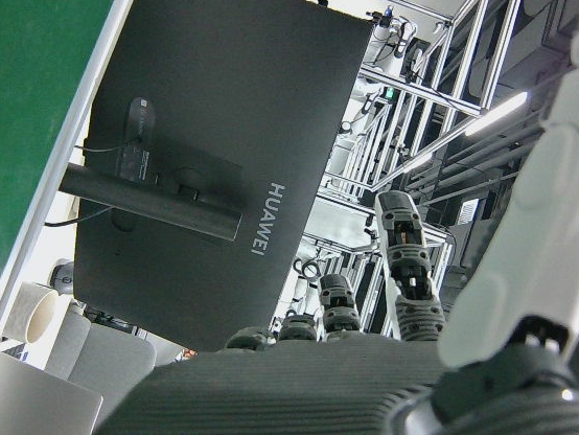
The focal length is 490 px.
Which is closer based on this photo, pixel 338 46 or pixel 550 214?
pixel 550 214

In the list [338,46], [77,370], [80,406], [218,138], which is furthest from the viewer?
[77,370]

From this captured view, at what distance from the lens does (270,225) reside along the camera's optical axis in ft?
2.123

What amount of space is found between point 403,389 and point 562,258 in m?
0.035

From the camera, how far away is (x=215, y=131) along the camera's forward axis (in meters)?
0.615

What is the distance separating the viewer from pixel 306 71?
567 millimetres

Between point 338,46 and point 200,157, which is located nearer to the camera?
point 338,46

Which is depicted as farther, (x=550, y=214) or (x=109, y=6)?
(x=109, y=6)

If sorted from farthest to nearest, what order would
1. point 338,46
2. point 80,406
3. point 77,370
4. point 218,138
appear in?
point 77,370, point 80,406, point 218,138, point 338,46

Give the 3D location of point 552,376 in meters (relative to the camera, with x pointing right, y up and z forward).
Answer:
(0.037, -0.022, 0.066)

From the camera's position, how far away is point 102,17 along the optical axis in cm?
21.4

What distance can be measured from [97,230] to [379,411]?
700mm

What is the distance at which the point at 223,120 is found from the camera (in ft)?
1.997

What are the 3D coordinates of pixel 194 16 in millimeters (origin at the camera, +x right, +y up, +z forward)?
(-111, 236, 573)

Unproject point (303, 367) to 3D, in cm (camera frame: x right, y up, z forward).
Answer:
(0.3, -2.9, 9.3)

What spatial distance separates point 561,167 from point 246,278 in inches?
24.82

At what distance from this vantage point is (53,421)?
733 millimetres

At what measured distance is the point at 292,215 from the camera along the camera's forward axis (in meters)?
0.638

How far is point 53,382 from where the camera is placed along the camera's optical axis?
2.417 ft

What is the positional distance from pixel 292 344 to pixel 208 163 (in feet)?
1.797

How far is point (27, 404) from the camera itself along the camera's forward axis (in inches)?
29.05

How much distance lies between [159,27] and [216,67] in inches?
3.28

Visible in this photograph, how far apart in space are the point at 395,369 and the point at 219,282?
0.623 metres
